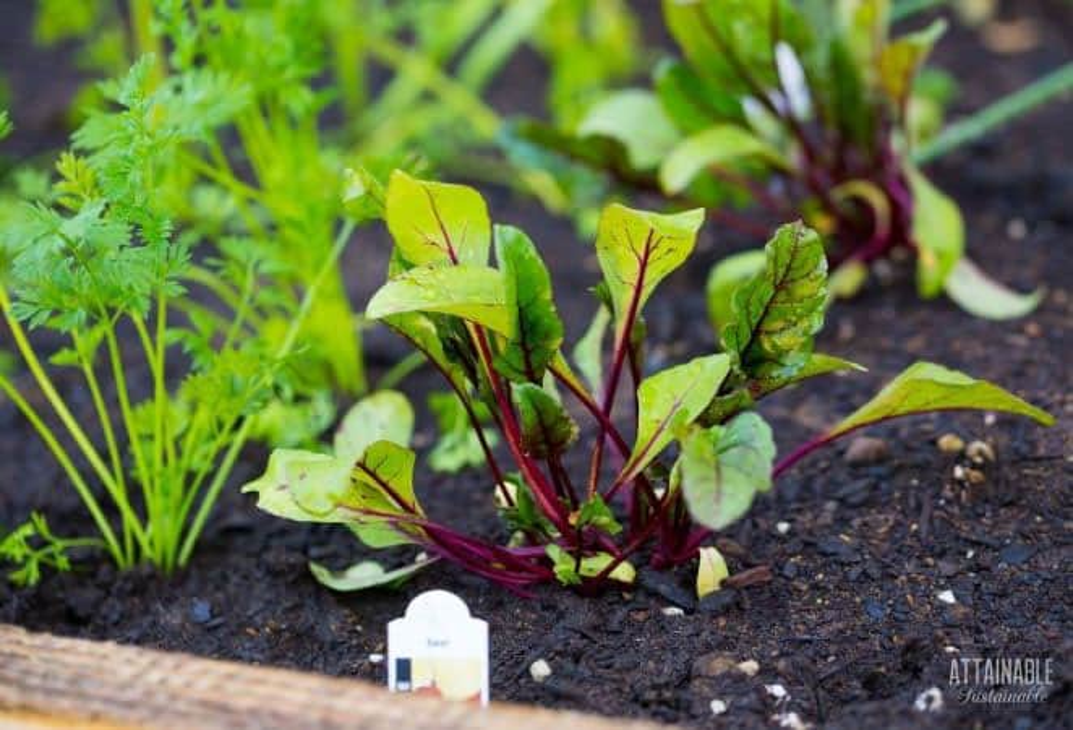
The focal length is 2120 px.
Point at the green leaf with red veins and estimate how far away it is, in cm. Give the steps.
Position in the image: (344, 490)
Edge pixels: (247, 484), (415, 498)
Size in pixels = √((415 - 247)² + (498 - 484)²) = 169 px
Real size ≈ 4.6 cm
Depth = focal length × real size / size in pixels = 2120 × 4.6 / 169 = 57.7 cm
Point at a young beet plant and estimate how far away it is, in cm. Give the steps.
Position in the image: (550, 393)
Edge pixels: (271, 458), (1043, 412)
Size in pixels = √((1043 - 271)² + (458 - 412)²) = 773 px
Real size ≈ 21.2 cm
Depth = focal length × real size / size in pixels = 2120 × 21.2 / 773 = 58.1 cm
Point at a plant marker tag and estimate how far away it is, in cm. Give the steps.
Position in the image: (438, 649)
Edge pixels: (409, 605), (480, 704)
Size in pixels = √((480 - 409)² + (704 - 605)²) = 122 px
Real size ≈ 3.2 cm
Depth = focal length × real size / size in pixels = 2120 × 3.2 / 122 = 55.6 cm
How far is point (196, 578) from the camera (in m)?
0.66
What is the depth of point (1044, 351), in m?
0.73
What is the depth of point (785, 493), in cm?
66.2
